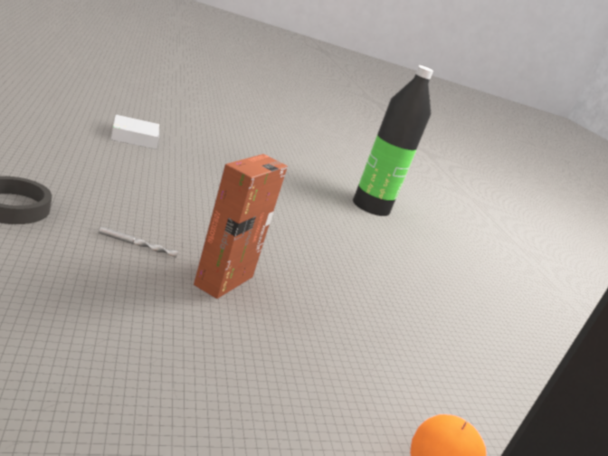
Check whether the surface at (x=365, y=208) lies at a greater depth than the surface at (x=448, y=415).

Yes

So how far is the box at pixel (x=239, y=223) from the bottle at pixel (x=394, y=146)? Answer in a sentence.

The real-world distance between the box at pixel (x=239, y=223) and the bottle at pixel (x=394, y=146) is approximately 51.4 centimeters.

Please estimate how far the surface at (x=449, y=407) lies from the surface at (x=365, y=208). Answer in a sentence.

The surface at (x=449, y=407) and the surface at (x=365, y=208) are 55.6 centimeters apart.

